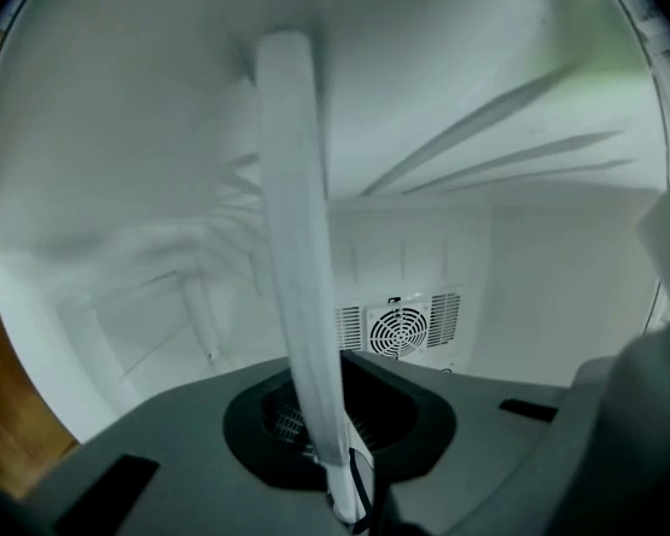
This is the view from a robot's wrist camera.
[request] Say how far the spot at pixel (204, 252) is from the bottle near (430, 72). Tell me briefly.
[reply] This image doesn't seem to have a bottle in it.
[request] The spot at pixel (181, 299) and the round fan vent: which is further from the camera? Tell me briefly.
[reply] The round fan vent, I'd say.
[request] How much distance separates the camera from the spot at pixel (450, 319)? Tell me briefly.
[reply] The depth is 236 millimeters.
